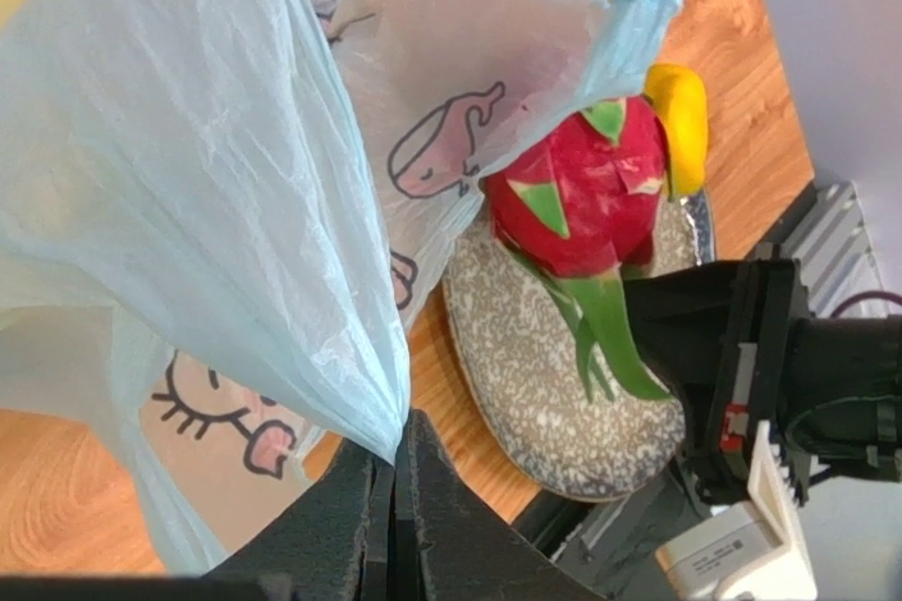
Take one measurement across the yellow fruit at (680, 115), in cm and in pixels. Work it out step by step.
Real size ≈ 7.7 cm
Endpoints: (667, 64), (700, 189)
Size in the image = √((700 − 667)² + (189 − 64)²) = 129 px
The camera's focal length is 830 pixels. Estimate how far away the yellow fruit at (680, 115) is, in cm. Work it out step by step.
Distance = focal length × real size ÷ size in the image = 830 × 7.7 ÷ 129 = 49.5 cm
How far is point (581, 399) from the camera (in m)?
0.517
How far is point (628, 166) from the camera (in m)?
0.412
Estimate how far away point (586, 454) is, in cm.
51.5
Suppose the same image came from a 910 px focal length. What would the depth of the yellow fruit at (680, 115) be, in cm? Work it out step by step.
Distance = focal length × real size ÷ size in the image = 910 × 7.7 ÷ 129 = 54.3 cm
